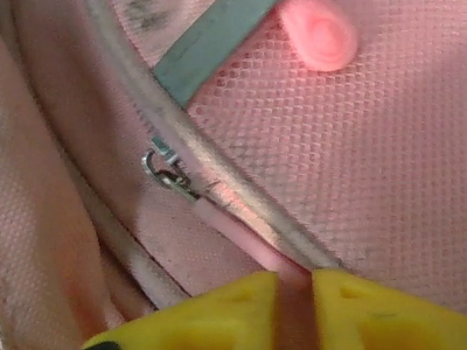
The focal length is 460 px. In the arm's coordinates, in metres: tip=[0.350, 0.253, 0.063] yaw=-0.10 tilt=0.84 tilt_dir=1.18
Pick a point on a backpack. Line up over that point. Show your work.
Backpack: pixel (214, 61)
Spot straight below the gripper: (294, 293)
Gap right in the image ≈ -0.019 m
Gap up in the image ≈ 0.047 m
Image right, in the arm's axes = (cos(yaw), sin(yaw)) = (cos(-0.10), sin(-0.10)) = (0.995, -0.100)
Image up, in the arm's axes = (-sin(yaw), cos(yaw)) = (0.100, 0.995)
Move = gap right · image right + gap up · image up = -0.019 · (0.995, -0.100) + 0.047 · (0.100, 0.995) = (-0.014, 0.049) m
Goal = tip + move = (0.350, 0.253) + (-0.014, 0.049) = (0.336, 0.302) m
Distance to move = √((-0.014)² + 0.049²) = 0.051 m
Lined up already (within 0.02 m)? 0.051 ≥ 0.02, so no
